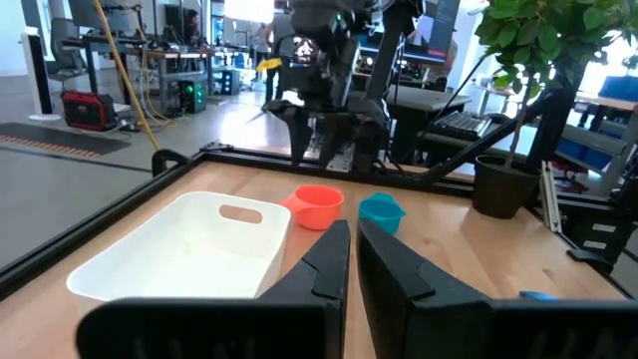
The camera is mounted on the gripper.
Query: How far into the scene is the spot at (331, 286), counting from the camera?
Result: about 0.063 m
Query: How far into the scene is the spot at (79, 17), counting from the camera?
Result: about 3.400 m
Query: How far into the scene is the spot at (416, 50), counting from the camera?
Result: about 1.278 m
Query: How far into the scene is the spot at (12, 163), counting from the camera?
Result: about 2.527 m
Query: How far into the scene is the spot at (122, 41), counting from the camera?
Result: about 3.494 m
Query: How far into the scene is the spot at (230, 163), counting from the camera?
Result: about 0.733 m
